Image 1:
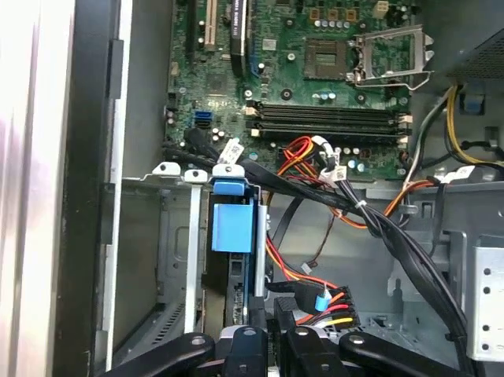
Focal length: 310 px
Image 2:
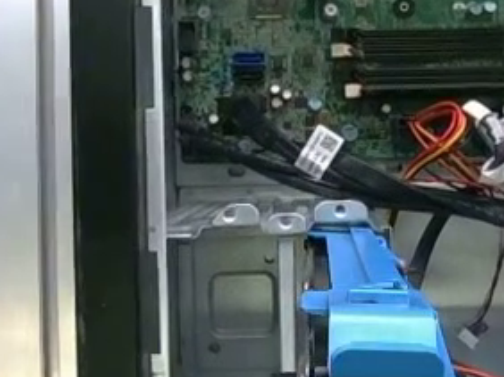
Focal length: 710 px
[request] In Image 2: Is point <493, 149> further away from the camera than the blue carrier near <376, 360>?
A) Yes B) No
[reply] A)
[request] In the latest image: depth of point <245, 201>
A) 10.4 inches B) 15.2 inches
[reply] B)
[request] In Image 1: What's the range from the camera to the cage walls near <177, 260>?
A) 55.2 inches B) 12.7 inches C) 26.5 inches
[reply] B)
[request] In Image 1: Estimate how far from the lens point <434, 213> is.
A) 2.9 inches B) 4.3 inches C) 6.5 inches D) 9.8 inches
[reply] D)
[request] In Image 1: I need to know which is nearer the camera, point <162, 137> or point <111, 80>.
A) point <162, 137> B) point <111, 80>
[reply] B)
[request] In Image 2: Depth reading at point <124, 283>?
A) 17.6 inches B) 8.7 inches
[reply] B)
